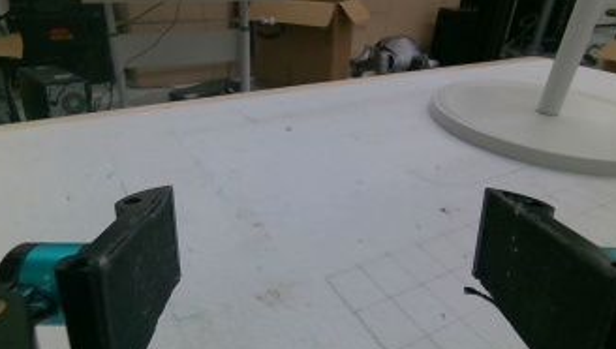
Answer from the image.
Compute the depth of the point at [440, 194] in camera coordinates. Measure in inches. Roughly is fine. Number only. 11
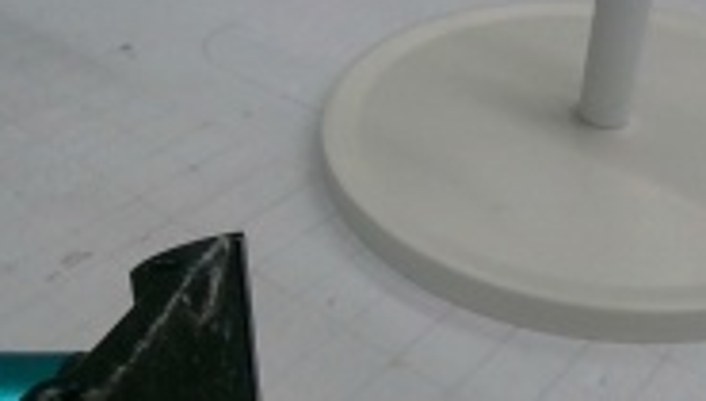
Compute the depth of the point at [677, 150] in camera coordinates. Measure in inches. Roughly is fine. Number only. 11
